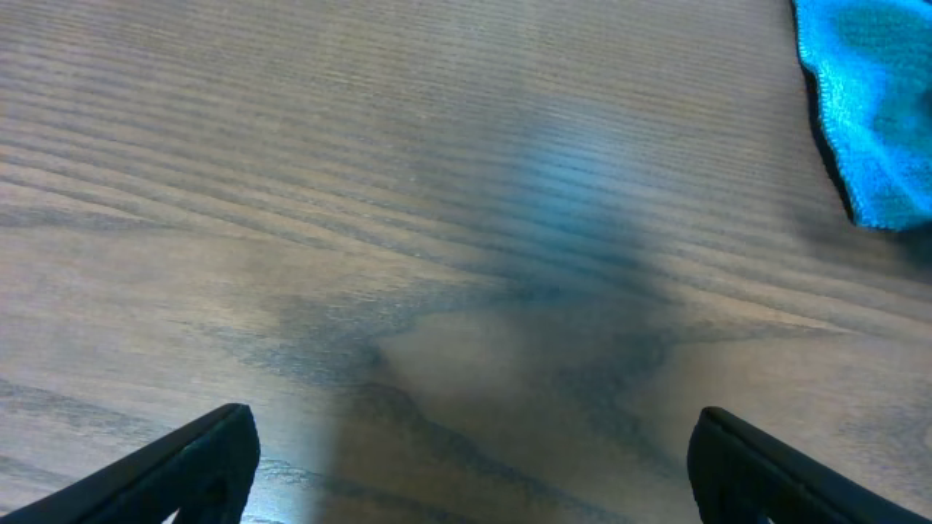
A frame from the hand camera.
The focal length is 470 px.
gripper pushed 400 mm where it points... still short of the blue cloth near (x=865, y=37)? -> no
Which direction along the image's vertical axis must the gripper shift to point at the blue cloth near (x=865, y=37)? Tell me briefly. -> That's a move up.
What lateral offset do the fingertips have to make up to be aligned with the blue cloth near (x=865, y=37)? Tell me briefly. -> Best guess: 191 mm to the right.
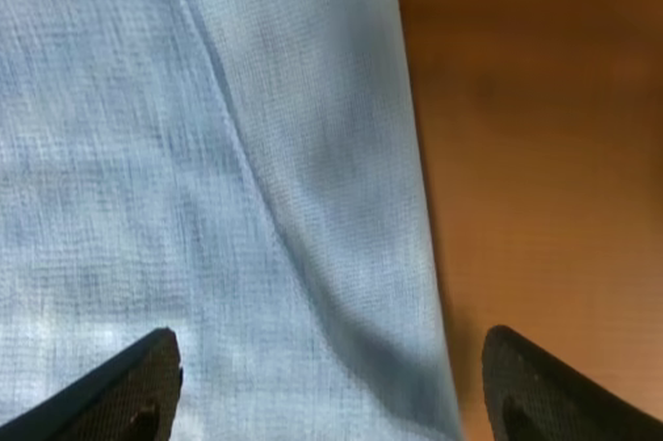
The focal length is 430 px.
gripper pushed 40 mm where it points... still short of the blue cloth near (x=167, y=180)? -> yes
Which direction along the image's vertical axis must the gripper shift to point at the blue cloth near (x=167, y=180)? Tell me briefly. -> That's a move up.
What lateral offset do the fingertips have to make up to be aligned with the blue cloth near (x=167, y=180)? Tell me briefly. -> Best guess: 59 mm to the left.
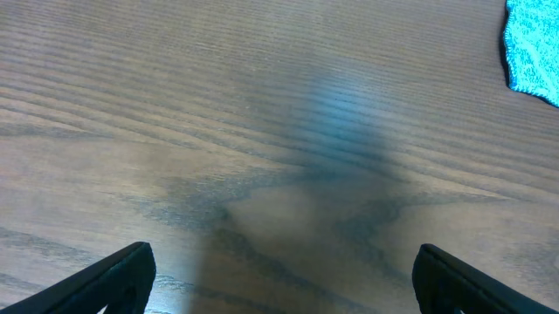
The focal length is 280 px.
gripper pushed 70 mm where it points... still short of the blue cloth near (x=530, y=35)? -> yes
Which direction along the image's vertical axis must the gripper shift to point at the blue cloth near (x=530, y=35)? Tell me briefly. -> That's a move up.
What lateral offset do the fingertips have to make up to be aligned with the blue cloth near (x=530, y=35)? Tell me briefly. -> Best guess: 202 mm to the right.
